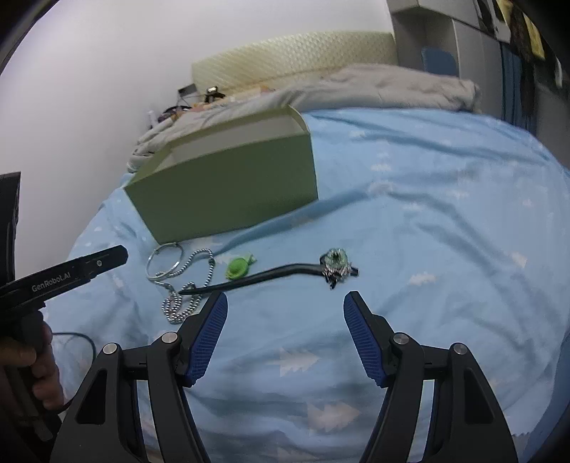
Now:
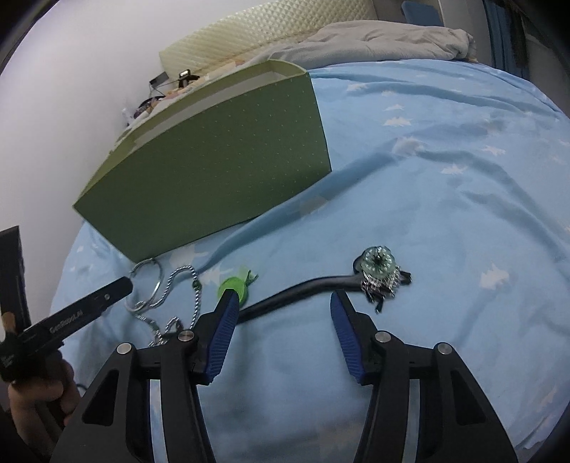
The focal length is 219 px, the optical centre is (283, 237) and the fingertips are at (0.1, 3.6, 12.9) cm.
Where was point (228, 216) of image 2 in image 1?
[240, 221]
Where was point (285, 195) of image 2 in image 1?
[283, 211]
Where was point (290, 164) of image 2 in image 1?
[288, 192]
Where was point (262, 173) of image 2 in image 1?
[269, 194]
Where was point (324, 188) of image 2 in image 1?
[311, 211]
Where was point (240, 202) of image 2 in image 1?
[251, 212]
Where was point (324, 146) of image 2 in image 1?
[314, 183]
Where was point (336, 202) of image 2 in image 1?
[318, 221]
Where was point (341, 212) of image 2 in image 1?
[320, 228]
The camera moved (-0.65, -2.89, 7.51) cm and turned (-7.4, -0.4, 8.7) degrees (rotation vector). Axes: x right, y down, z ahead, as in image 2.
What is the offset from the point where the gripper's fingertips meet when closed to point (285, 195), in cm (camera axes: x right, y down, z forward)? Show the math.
Same point in image 1: (283, 211)
Lens distortion: too large to triangulate
Depth ≈ 18.4 cm
Right of the camera = (x - centre x) × depth / focal length = (285 - 283) × 18.4 / 219 = 0.2 cm
Down from the camera = (y - centre y) × depth / focal length = (195 - 237) × 18.4 / 219 = -3.5 cm
Offset = (right, down, depth) - fingertips = (0.2, -3.5, 18.4) - (0.1, 3.6, 12.9) = (0.1, -7.1, 5.5) cm
Would closing now pinch that exact spot? no
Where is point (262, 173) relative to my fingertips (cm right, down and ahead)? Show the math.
Same point in image 1: (269, 194)
Lens distortion: small
Corrected for the turn = (269, 194) rotated by (7.4, 0.4, -8.7) degrees = (261, 166)
Shift in y = 166 - 173 = -7 px, too small to triangulate
Depth ≈ 16.5 cm
Right of the camera ≈ -1.7 cm
Down from the camera ≈ -5.0 cm
Offset = (right, down, depth) - fingertips = (-1.7, -5.0, 16.5) - (0.1, 3.6, 12.9) = (-1.8, -8.6, 3.6) cm
Would closing now pinch that exact spot? no
